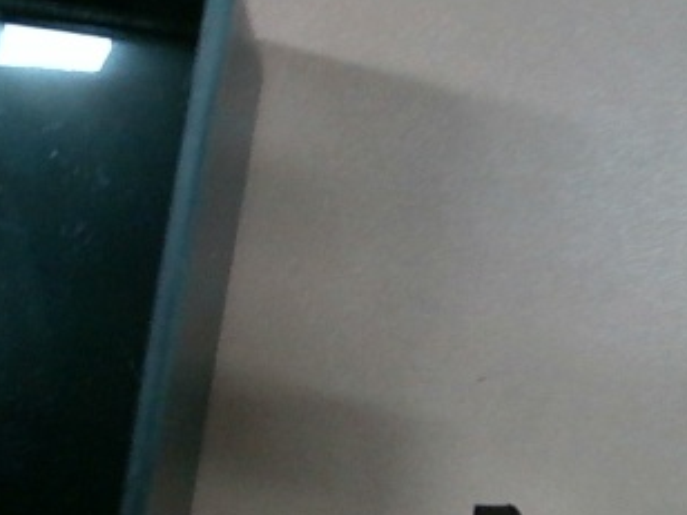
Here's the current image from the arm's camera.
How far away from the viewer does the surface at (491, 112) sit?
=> 212 mm
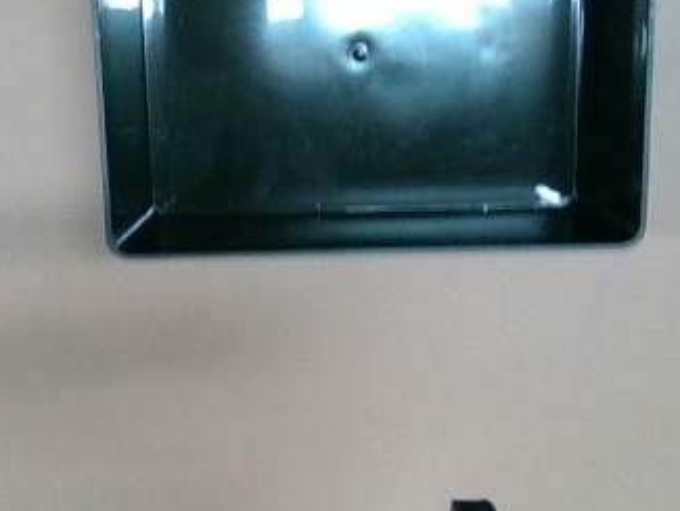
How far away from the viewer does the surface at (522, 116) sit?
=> 566 mm
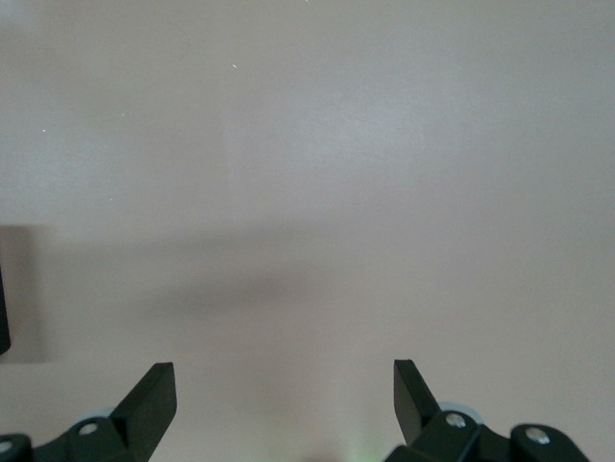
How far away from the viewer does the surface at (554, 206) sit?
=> 619 mm
